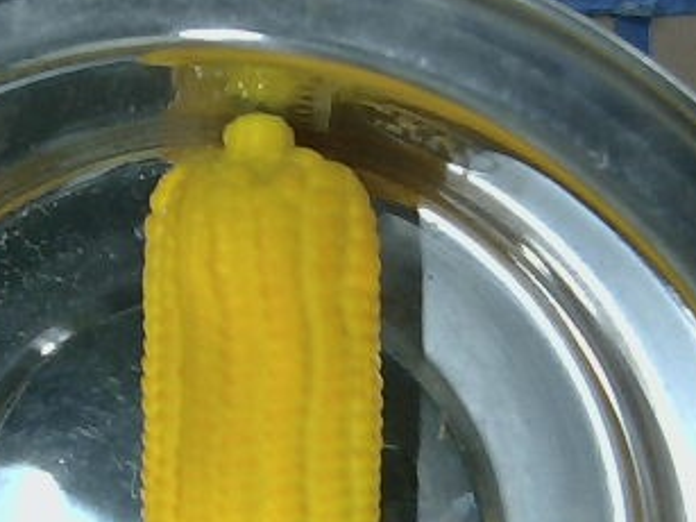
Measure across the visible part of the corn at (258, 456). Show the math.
Physical size ≈ 4.7 cm
Endpoints: (143, 456), (379, 456)
Size in pixels = 379 - 143 = 236 px
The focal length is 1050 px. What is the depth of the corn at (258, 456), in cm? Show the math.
Distance from the camera = focal length × physical size / size in pixels = 1050 × 4.7 / 236 = 20.9 cm
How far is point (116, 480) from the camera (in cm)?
26.0
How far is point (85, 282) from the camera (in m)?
0.258
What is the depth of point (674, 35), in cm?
28.6
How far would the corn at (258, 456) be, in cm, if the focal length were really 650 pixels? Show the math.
Distance from the camera = focal length × physical size / size in pixels = 650 × 4.7 / 236 = 12.9 cm
